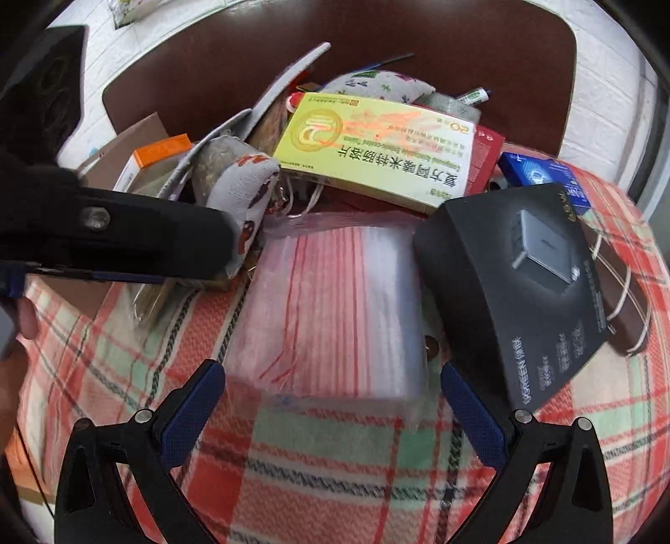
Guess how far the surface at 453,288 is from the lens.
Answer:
about 0.107 metres
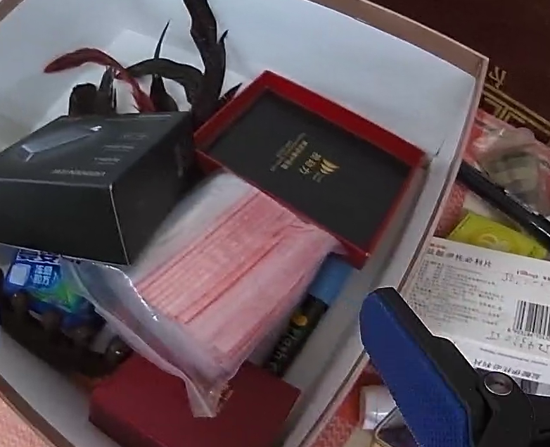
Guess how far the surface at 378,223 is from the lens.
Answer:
about 0.274 metres
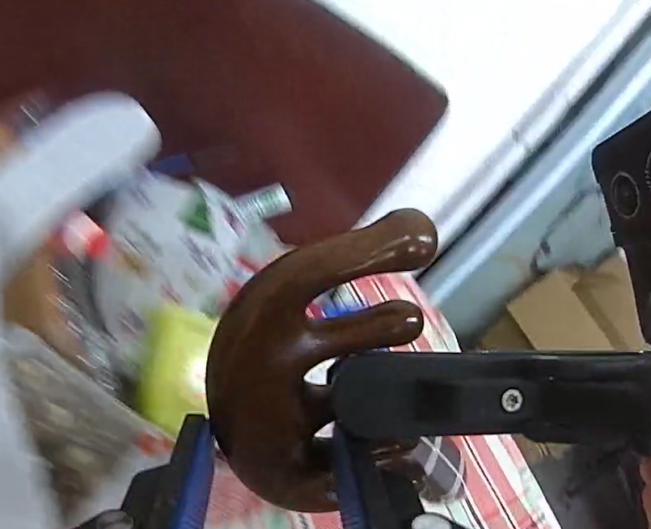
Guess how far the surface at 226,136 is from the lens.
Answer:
about 0.379 metres
